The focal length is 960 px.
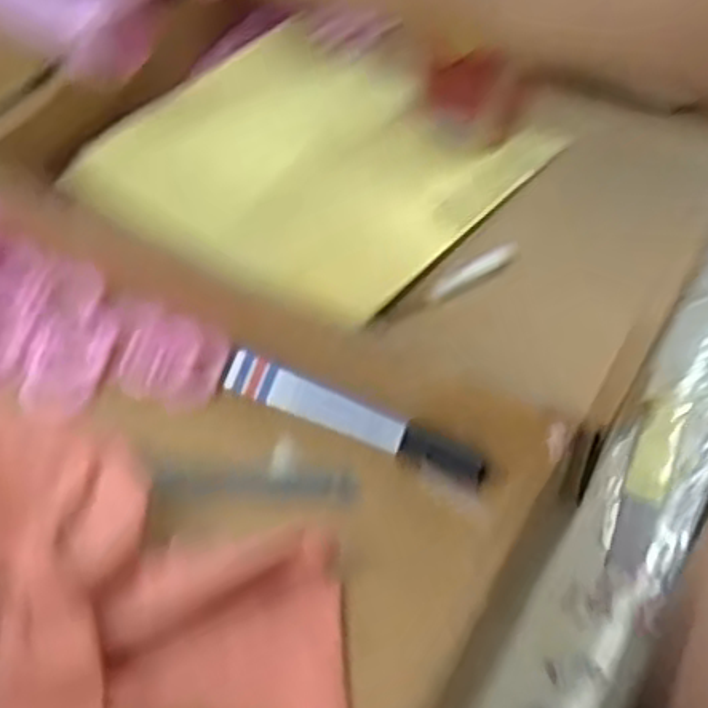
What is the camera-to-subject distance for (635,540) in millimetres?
434

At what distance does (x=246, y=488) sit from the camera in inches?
17.07

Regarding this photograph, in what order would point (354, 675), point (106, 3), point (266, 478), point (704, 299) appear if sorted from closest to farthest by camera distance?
point (354, 675), point (266, 478), point (704, 299), point (106, 3)

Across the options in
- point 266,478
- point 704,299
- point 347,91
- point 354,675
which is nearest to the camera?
point 354,675

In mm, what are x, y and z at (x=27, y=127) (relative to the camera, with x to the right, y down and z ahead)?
(-187, -130, 560)

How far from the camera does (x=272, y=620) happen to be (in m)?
0.376

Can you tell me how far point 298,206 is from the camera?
576mm

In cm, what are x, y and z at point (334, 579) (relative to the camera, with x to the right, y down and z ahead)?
(-0.8, 9.4, 39.4)

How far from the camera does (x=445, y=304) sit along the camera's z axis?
0.514 metres

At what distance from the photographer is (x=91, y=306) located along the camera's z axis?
501 millimetres

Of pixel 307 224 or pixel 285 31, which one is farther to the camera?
pixel 285 31

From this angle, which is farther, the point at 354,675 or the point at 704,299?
the point at 704,299

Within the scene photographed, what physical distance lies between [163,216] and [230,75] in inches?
5.79

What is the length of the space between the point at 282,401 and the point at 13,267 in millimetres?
169

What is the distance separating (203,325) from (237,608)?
0.162m

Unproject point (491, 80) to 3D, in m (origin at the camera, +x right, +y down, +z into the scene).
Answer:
(0.080, -0.158, 0.568)

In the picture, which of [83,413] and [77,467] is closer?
[77,467]

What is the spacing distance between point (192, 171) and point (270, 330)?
153 millimetres

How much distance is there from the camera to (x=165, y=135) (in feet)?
1.986

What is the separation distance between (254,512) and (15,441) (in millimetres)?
114

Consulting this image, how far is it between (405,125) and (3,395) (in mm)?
307

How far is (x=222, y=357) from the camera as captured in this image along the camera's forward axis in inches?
18.58

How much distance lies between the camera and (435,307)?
0.512 meters
